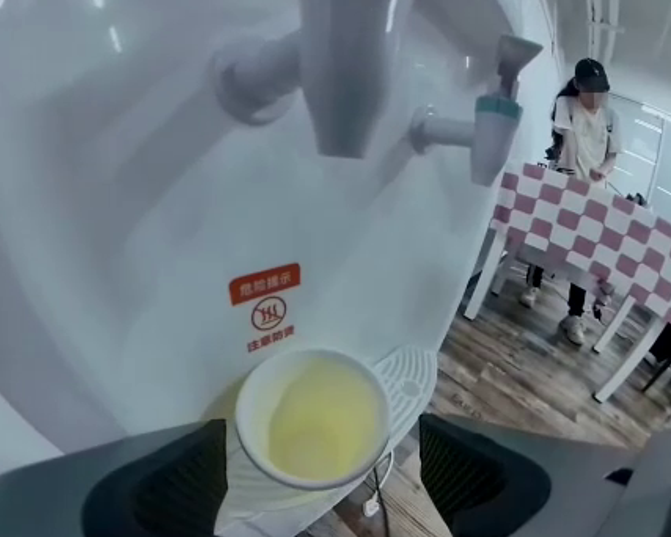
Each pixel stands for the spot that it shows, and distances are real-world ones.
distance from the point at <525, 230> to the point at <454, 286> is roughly 33.1 inches
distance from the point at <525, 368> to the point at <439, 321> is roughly 37.3 inches
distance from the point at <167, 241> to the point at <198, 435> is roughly 2.4 inches
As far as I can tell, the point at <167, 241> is 2.5 inches from the camera.
